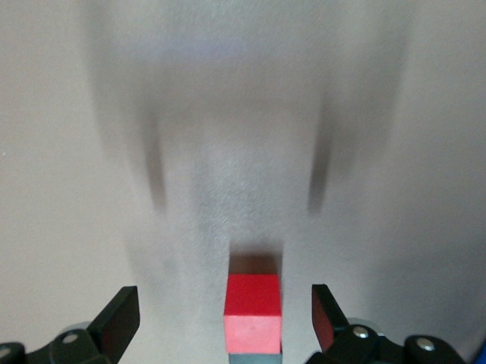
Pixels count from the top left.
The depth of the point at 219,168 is 17 cm.
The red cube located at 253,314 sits 17 cm from the camera.
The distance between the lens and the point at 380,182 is 17 cm.
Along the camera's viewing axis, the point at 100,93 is 15 cm out.
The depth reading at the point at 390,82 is 15 cm.
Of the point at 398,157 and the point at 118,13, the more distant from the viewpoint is the point at 398,157.
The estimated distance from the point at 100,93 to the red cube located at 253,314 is 15 cm.
